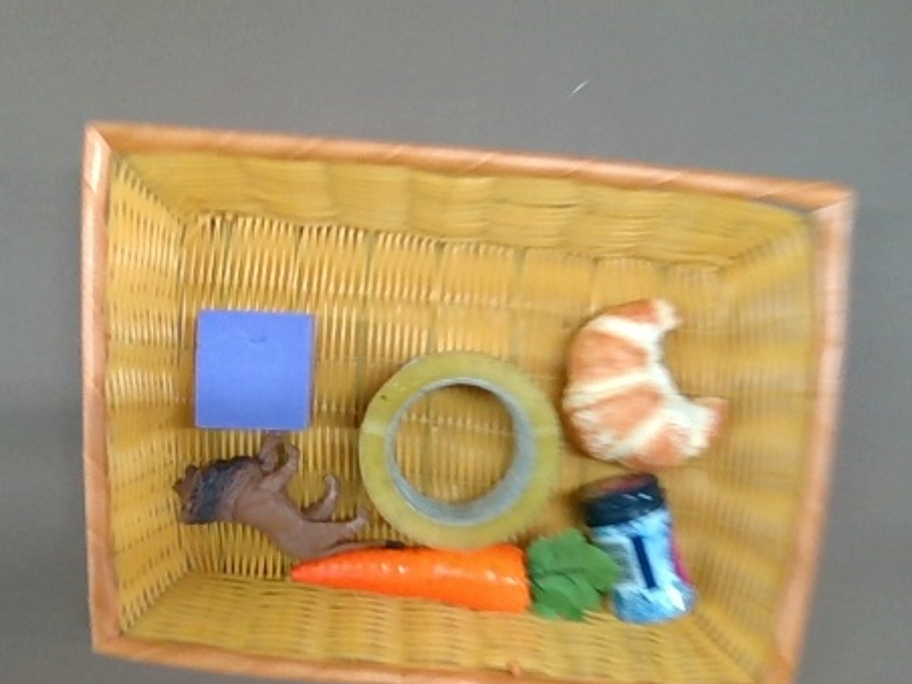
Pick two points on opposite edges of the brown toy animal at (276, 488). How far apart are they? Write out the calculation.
Actual size: about 5.5 cm
Endpoints: (260, 534), (291, 447)
Apparent size = sqrt((291 - 260)^2 + (534 - 447)^2) = 92 px
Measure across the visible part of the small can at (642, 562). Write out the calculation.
Actual size: about 8.1 cm
Endpoints: (617, 485), (661, 621)
Apparent size = sqrt((661 - 617)^2 + (621 - 485)^2) = 143 px
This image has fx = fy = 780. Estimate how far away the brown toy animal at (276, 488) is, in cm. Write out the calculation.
Depth = focal length * actual size / apparent size = 780 * 5.5 / 92 = 46.6 cm
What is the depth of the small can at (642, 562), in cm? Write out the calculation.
Depth = focal length * actual size / apparent size = 780 * 8.1 / 143 = 44.2 cm
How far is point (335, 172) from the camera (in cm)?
40.4
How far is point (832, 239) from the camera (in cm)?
39.7
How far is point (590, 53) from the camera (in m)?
0.449
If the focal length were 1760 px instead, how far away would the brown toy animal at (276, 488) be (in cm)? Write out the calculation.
Depth = focal length * actual size / apparent size = 1760 * 5.5 / 92 = 105.2 cm
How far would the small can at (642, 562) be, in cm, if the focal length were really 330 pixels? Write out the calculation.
Depth = focal length * actual size / apparent size = 330 * 8.1 / 143 = 18.7 cm
